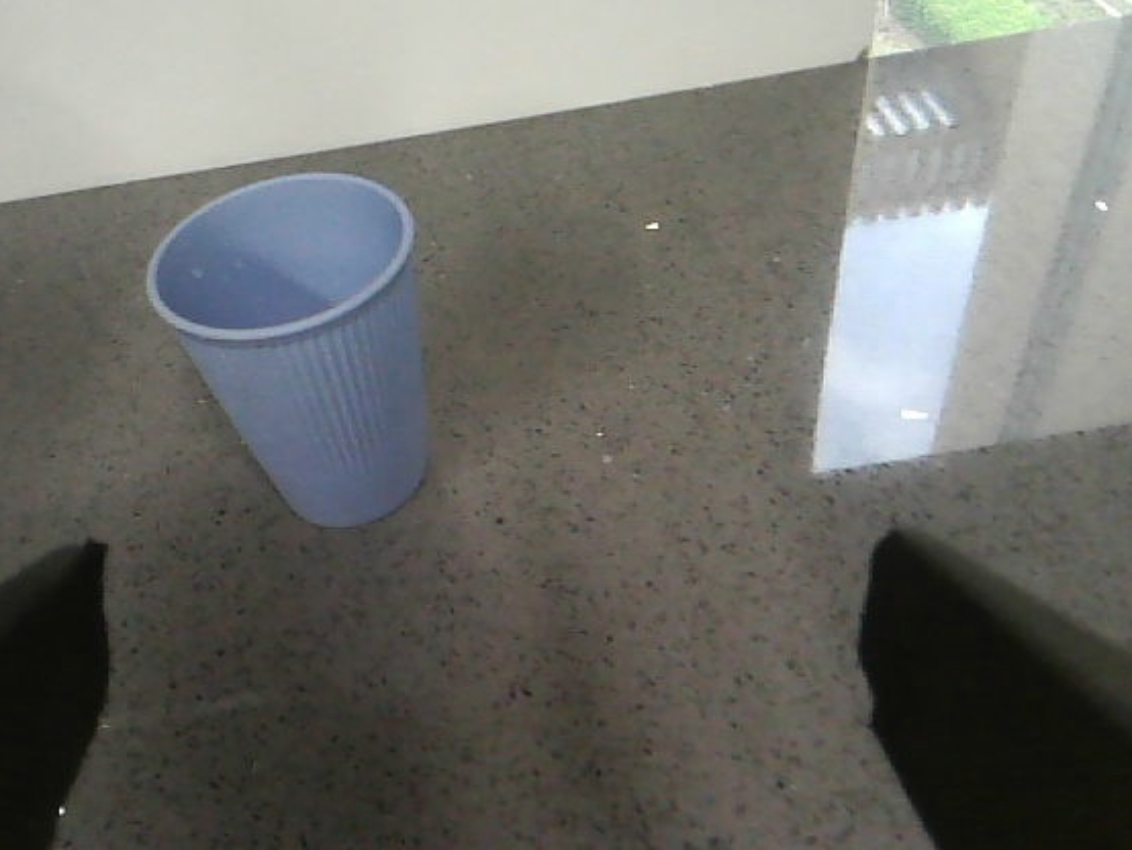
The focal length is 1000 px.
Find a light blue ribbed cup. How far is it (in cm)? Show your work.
Pixel: (285, 282)
Endpoints: (236, 192), (424, 469)
Apparent span = sqrt((424 - 236)^2 + (469 - 192)^2) = 335 px
Actual span ≈ 11.6 cm
Depth = focal length * actual span / apparent span = 1000 * 11.6 / 335 = 34.6 cm
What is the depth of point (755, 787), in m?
0.276
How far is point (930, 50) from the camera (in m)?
0.553
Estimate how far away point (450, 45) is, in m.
0.522
